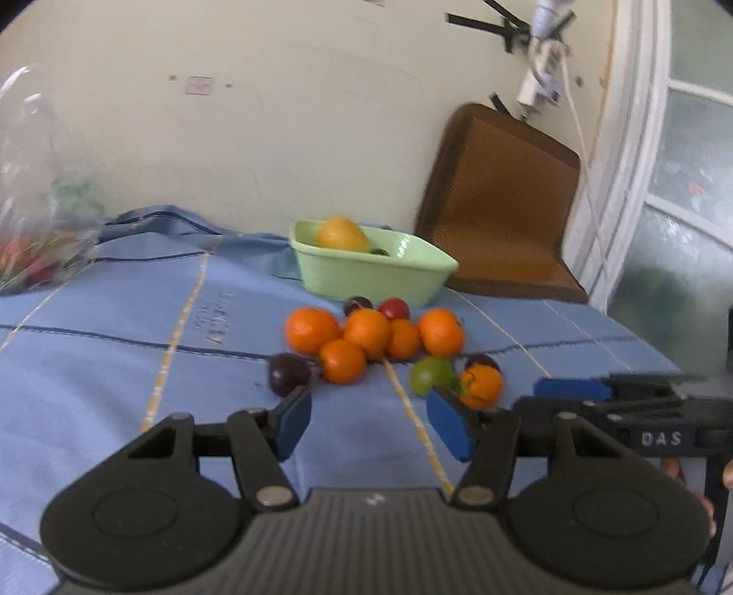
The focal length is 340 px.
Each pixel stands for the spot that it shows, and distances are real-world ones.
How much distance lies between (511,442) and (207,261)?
34.3 centimetres

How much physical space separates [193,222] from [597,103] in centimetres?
83.0

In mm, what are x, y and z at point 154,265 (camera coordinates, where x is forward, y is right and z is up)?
(315, -242, 54)

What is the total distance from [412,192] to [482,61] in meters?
0.26

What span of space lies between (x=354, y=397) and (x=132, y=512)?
17.5 centimetres

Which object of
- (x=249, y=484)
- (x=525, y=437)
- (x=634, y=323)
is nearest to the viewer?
(x=249, y=484)

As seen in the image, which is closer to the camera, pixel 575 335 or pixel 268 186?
pixel 575 335

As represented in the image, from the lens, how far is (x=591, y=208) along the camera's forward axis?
625 millimetres

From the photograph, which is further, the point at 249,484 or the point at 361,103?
the point at 361,103

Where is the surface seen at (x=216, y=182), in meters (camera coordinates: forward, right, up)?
(0.395, -0.210, 0.176)

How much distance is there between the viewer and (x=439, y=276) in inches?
13.42

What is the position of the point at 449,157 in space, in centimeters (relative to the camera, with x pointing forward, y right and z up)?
(46.9, 11.2, 23.8)

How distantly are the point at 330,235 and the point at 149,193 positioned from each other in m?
0.26

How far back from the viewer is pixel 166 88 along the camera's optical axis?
0.30m

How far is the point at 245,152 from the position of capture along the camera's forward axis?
38.9cm

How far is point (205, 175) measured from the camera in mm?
383

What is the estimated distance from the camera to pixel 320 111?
395 mm

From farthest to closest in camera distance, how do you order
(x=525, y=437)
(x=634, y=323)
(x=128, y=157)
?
(x=634, y=323) > (x=128, y=157) > (x=525, y=437)

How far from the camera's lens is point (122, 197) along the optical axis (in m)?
0.35

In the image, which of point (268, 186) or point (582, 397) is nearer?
point (582, 397)

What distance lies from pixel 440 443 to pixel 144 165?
459mm

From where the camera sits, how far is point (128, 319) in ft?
0.74

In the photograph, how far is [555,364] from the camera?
0.31 m
